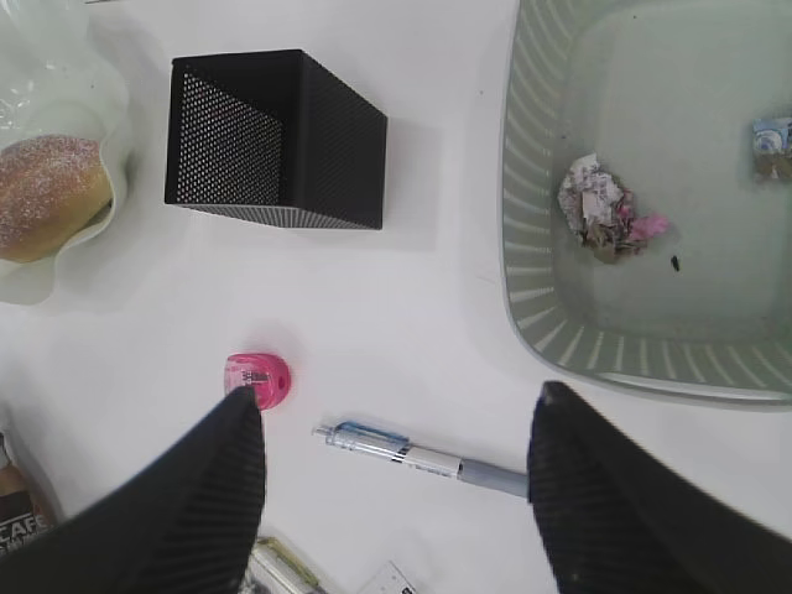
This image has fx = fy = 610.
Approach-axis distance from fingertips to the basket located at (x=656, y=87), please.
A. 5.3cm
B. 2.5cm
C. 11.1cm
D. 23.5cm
D
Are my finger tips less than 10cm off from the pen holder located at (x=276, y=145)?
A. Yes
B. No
B
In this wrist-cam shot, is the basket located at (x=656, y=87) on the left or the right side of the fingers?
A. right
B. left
A
